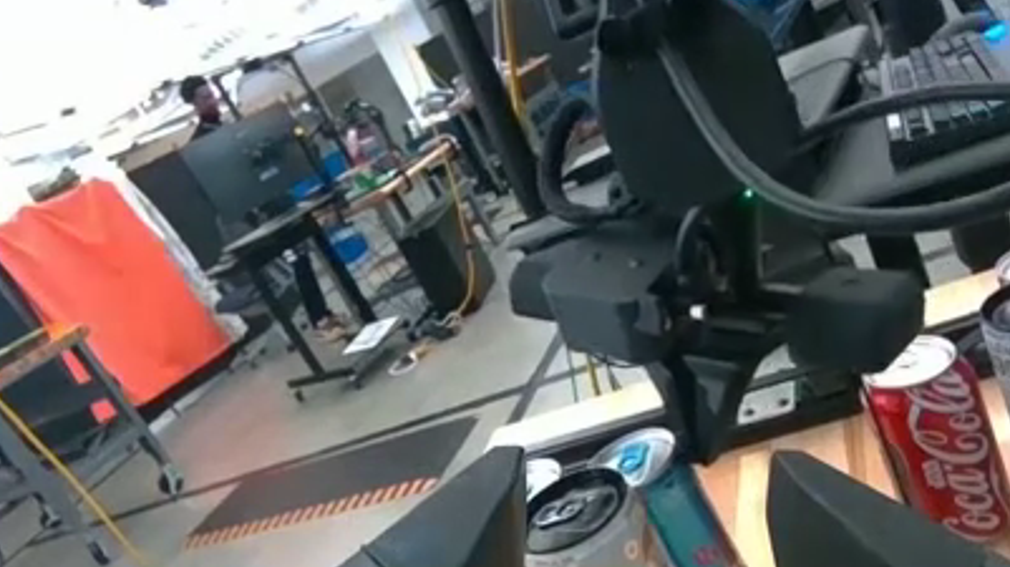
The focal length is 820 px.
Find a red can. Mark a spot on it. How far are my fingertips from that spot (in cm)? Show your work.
Where the fingertips would meet: pixel (649, 482), depth: about 11.0 cm
Red can: pixel (923, 394), depth: about 45.0 cm
Ahead = object depth - fingertip depth = 45.0 - 11.0 = 34.0 cm
Right of the fingertips: about 18.3 cm
Down from the fingertips: about 1.1 cm
Distance = sqrt(ahead^2 + right^2 + down^2) = sqrt(34.0^2 + 18.3^2 + 1.1^2) = 38.6 cm
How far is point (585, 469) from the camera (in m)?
0.375
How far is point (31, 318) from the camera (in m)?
4.595
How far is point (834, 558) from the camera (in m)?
0.083
